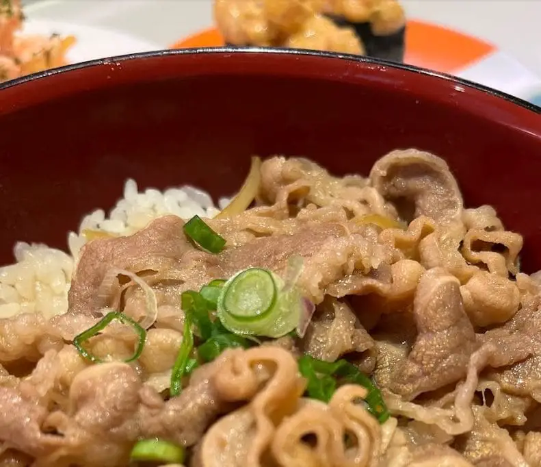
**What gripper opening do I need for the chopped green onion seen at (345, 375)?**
Around 0.4 inches

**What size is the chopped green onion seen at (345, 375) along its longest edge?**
Around 0.9 inches

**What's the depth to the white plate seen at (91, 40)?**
Around 15.0 inches

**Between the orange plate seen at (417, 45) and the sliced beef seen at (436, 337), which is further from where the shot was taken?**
The orange plate

